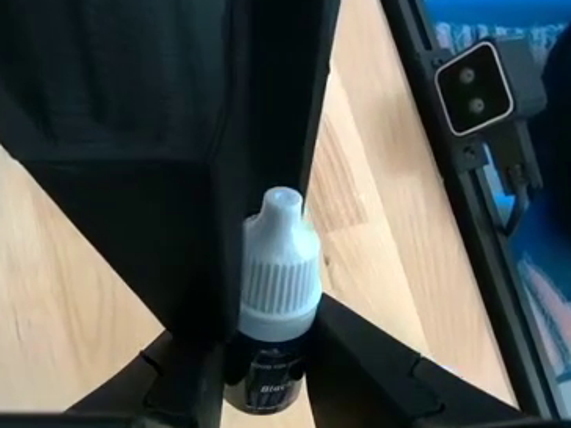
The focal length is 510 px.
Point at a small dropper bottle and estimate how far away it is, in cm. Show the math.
Position in the image: (281, 251)
Edges: (242, 297), (315, 306)
Size in the image = √((315 − 242)² + (306 − 297)²) = 74 px
Actual size ≈ 1.2 cm
Depth = focal length × actual size / size in the image = 510 × 1.2 / 74 = 8.3 cm
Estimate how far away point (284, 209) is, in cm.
7.6
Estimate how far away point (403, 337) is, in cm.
28.8
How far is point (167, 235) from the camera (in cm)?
6.9
